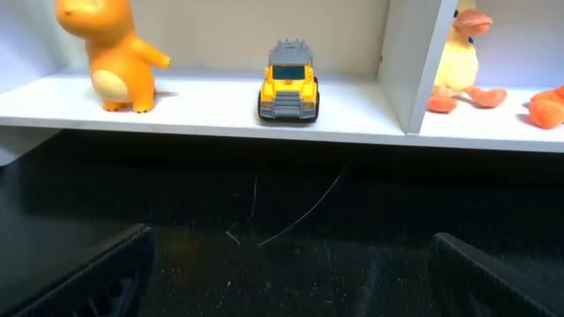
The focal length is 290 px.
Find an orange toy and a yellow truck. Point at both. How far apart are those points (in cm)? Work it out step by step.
Orange toy: at (547, 102), depth ≈ 27.7 cm
Yellow truck: at (288, 96), depth ≈ 27.5 cm
Gap across the image ≈ 25.3 cm
Depth gap = 27.7 − 27.5 = 0.2 cm
Total distance = √(gap across the image² + depth gap²) = √(25.3² + 0.2²) = 25.3 cm
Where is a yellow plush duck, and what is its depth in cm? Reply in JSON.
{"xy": [459, 65], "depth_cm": 31.7}
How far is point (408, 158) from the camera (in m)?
0.41
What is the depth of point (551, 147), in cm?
26.4
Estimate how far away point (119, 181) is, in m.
0.37
